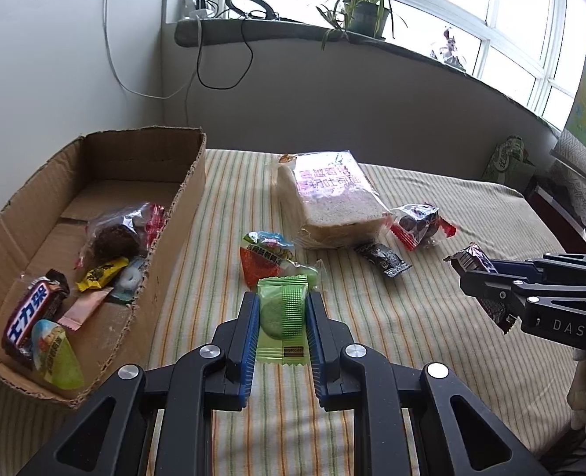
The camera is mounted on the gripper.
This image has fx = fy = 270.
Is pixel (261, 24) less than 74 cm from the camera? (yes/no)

Yes.

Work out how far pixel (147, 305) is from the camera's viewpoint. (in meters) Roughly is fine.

0.13 m.

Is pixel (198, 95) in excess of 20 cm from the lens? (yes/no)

Yes.

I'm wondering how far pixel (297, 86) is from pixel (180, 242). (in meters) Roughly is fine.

0.58 m.

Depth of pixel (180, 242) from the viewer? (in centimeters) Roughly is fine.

20 cm.

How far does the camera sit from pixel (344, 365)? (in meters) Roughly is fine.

0.08 m.

